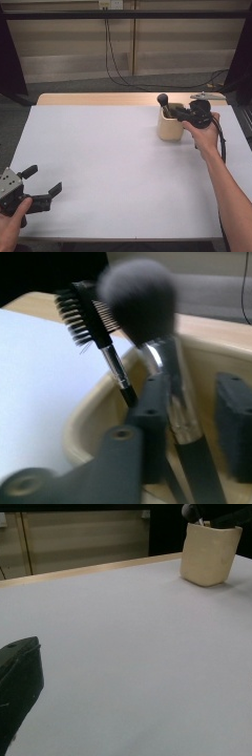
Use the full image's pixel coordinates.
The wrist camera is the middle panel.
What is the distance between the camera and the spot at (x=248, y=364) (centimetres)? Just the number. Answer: 11.3
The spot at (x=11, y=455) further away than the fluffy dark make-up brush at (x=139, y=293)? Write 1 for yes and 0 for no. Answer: 1
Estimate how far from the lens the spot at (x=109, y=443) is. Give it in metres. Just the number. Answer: 0.065
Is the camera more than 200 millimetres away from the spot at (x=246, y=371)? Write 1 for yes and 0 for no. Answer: 0
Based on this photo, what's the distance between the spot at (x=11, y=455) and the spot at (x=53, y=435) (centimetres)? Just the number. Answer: 3.9
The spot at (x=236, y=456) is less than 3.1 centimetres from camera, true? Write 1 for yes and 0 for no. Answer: 0
